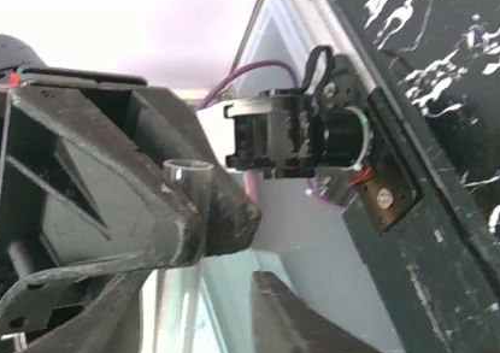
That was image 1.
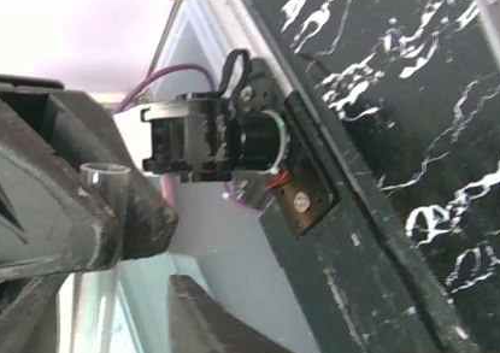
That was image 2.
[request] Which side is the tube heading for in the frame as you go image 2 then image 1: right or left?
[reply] right
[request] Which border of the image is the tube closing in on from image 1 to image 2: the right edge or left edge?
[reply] left edge
